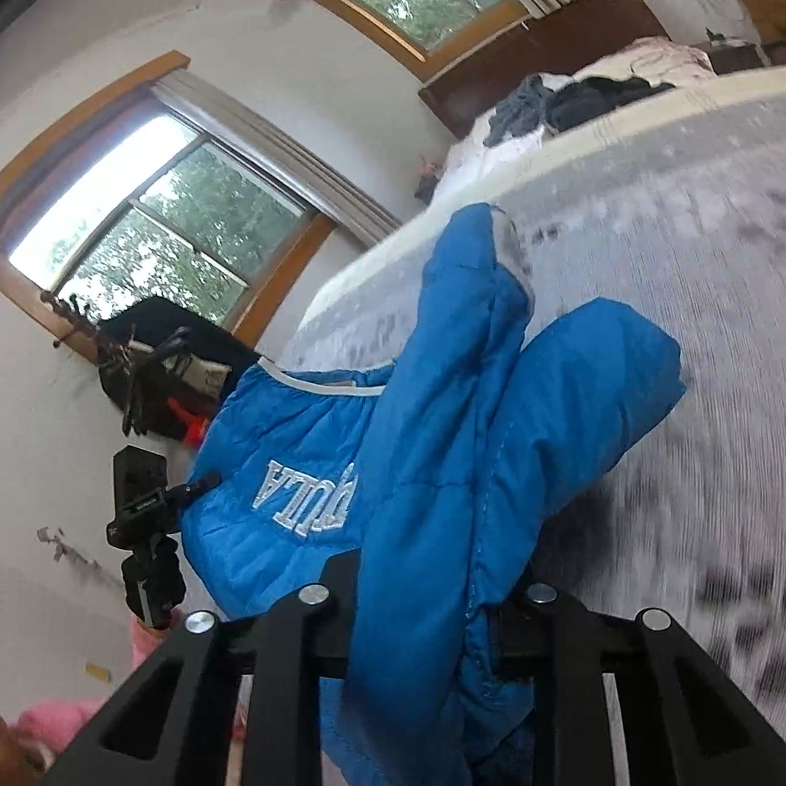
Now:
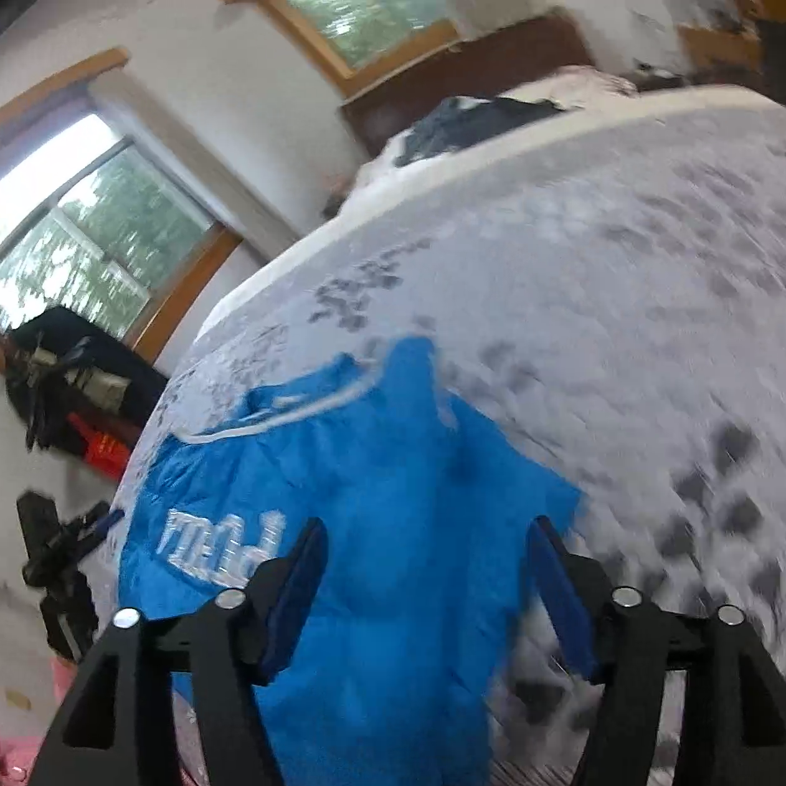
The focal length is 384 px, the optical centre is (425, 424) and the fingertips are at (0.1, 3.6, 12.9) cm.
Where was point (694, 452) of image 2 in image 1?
out of view
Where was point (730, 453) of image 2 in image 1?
out of view
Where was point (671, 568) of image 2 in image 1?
out of view
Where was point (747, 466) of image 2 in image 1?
out of view
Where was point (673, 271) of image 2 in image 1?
out of view
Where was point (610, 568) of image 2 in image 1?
[758, 579]
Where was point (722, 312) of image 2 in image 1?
out of view
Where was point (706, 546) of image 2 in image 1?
out of view
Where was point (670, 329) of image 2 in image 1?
out of view
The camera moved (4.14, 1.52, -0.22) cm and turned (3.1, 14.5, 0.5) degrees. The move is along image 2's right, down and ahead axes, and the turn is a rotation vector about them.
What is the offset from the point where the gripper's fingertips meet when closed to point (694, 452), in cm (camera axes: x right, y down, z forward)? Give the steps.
Match in image 1: out of view, so can't triangulate
Depth by eye ≈ 15.4 cm
Right of the camera ≈ 13.1 cm
Down from the camera ≈ 1.4 cm
Offset = (right, down, depth) - fingertips = (13.1, 1.4, 15.4) - (0.1, 3.6, 12.9) = (13.0, -2.2, 2.5) cm
Between the fingers? no
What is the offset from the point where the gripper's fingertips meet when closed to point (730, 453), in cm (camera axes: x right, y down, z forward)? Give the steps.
Match in image 1: out of view, so can't triangulate
Depth by eye ≈ 14.2 cm
Right of the camera ≈ 14.7 cm
Down from the camera ≈ 1.4 cm
Offset = (right, down, depth) - fingertips = (14.7, 1.4, 14.2) - (0.1, 3.6, 12.9) = (14.6, -2.2, 1.3) cm
Between the fingers? no
